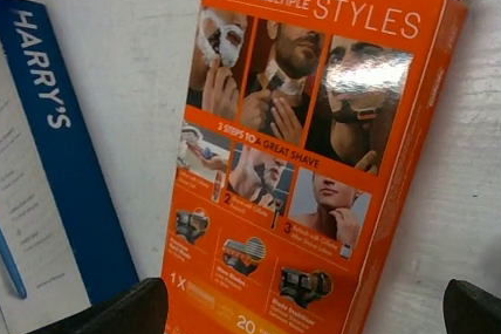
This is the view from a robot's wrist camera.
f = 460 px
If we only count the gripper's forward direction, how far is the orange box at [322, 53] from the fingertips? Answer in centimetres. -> roughly 6.3 centimetres
